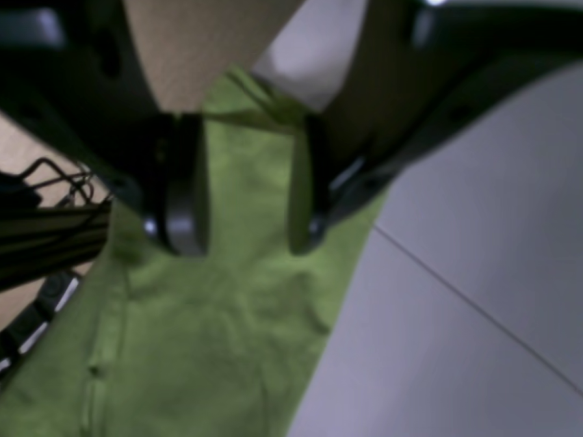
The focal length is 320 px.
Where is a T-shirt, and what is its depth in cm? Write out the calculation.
Position in the image: (193, 333)
Edge pixels: (96, 262), (303, 392)
Span in the image = √((303 − 96)² + (392 − 262)²) = 244 px
True span ≈ 13.9 cm
Depth = focal length × true span ÷ span in the image = 320 × 13.9 ÷ 244 = 18.2 cm
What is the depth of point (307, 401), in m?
0.195
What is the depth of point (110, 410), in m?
0.192
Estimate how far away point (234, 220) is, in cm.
20.0
